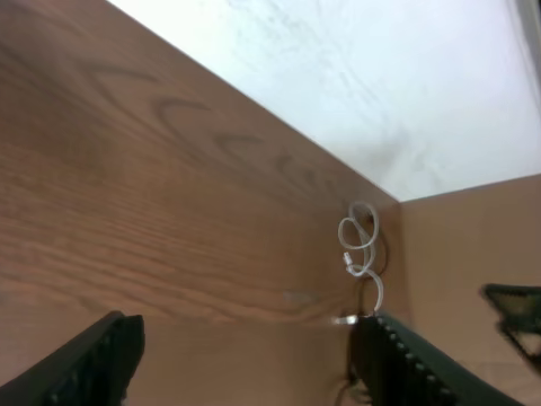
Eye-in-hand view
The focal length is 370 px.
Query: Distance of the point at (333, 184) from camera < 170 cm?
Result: yep
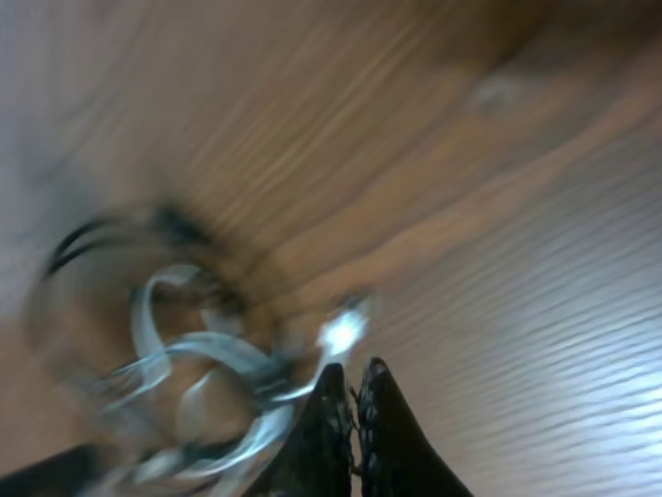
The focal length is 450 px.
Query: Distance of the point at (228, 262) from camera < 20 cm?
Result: nope
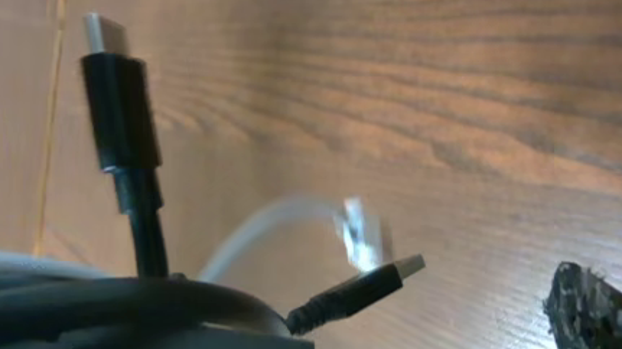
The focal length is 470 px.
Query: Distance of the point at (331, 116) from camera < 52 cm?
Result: yep
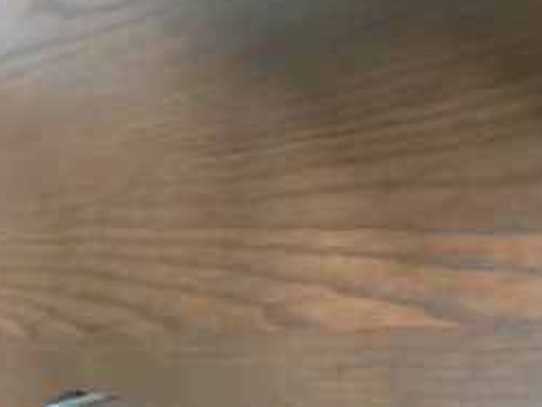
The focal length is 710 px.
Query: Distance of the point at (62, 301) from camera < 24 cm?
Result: nope
